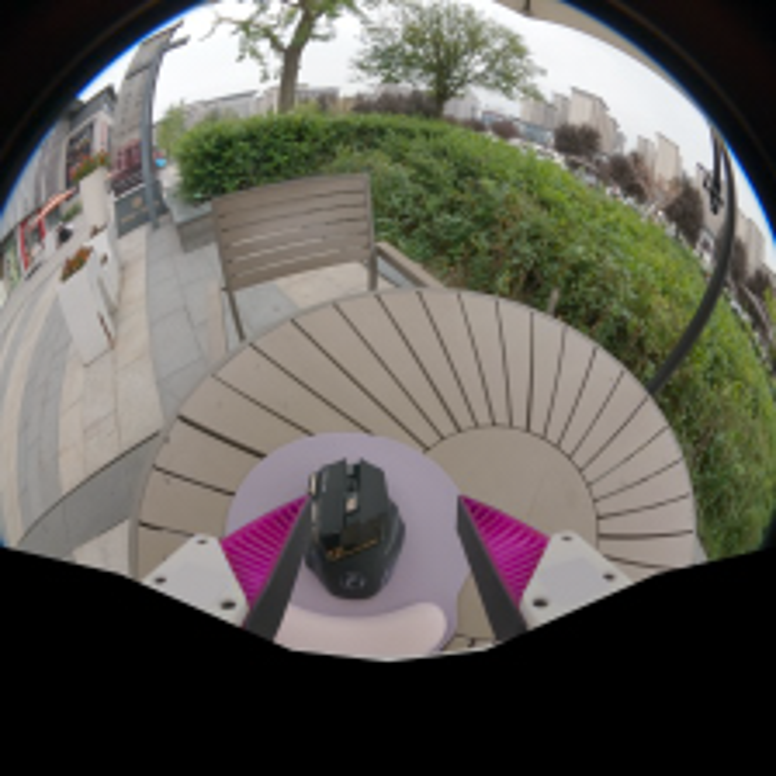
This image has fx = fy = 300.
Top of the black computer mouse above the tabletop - 5.1cm.
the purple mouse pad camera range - 23.8cm.
